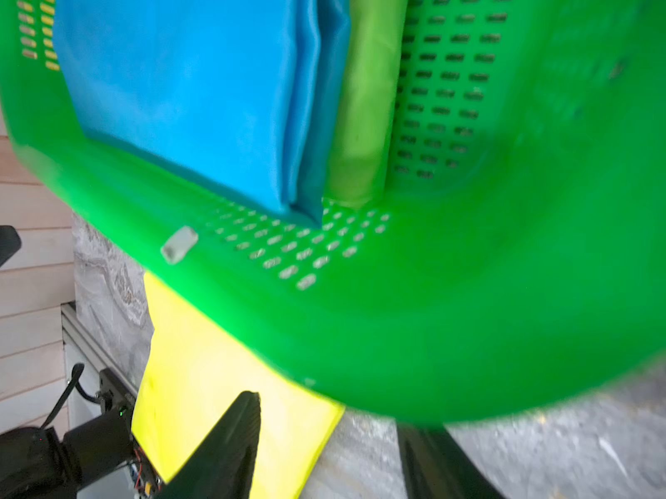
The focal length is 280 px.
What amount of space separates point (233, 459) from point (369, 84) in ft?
0.385

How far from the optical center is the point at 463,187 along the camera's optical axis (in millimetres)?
121

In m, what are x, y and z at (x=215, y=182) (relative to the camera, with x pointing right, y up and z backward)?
(-0.050, 0.027, -0.119)

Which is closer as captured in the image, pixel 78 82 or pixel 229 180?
pixel 229 180

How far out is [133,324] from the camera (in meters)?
0.357

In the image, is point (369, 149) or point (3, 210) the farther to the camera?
point (3, 210)

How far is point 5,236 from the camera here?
0.194 metres

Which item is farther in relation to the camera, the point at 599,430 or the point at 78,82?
the point at 78,82

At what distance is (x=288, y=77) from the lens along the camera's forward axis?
0.293ft

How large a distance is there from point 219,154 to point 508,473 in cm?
18.7

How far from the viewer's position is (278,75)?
0.090 metres

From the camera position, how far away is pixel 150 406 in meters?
0.273

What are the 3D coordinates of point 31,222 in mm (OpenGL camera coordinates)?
(-505, 43, -468)

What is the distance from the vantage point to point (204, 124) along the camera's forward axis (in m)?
0.115

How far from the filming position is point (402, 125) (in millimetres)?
134

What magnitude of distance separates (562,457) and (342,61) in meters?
0.173

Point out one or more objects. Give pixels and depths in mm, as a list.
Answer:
- blue raincoat (184, 95): 118 mm

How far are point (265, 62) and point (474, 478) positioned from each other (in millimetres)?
120
